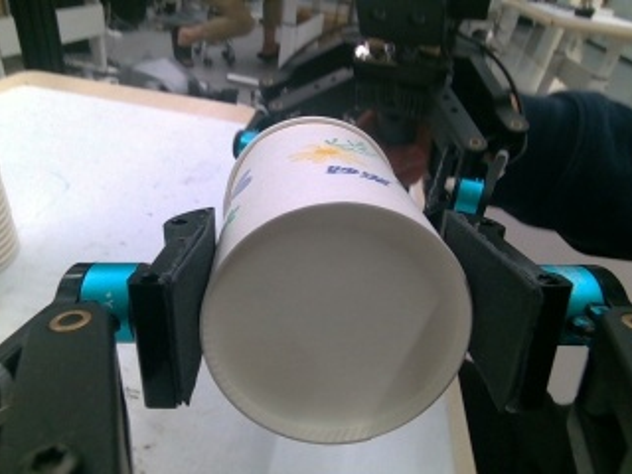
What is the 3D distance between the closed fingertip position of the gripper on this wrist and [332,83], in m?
0.13

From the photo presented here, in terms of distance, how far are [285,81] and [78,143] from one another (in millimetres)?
300

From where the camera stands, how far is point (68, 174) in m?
0.37

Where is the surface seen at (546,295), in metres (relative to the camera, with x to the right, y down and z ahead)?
(0.038, 0.010, 0.073)

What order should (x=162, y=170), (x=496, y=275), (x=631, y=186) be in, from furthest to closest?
(x=162, y=170)
(x=631, y=186)
(x=496, y=275)

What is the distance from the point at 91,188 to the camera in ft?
1.17

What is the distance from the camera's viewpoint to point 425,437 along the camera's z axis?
221 mm

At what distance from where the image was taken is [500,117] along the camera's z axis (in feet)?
0.64

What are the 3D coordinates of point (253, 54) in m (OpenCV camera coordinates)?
(-0.488, -1.421, 3.305)

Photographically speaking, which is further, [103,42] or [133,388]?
[103,42]

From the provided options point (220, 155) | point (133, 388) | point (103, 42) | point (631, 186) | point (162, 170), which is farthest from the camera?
point (103, 42)

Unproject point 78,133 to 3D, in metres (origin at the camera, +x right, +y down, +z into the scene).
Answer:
(-0.253, -0.110, 0.440)

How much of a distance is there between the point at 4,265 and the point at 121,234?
7.7 cm

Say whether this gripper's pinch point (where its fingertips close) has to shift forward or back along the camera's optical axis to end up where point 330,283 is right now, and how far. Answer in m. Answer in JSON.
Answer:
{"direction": "back", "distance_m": 0.033}

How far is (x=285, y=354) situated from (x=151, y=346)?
0.082 feet

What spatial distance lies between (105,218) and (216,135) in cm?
19.9

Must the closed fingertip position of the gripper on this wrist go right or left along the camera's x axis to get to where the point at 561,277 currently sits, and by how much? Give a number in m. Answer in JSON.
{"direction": "right", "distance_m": 0.039}

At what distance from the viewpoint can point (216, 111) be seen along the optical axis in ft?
1.92

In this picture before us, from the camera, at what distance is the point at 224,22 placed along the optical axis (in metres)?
2.73

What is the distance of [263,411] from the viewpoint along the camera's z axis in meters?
0.09

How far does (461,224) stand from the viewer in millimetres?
100

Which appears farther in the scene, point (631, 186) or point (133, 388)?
point (631, 186)

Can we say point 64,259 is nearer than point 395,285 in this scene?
No

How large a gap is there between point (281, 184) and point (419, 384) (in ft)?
0.16

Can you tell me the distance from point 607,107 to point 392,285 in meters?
0.27

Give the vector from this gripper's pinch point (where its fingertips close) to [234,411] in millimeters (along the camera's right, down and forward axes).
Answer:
(-44, 81, 100)

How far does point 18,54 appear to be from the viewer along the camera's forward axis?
6.139 ft
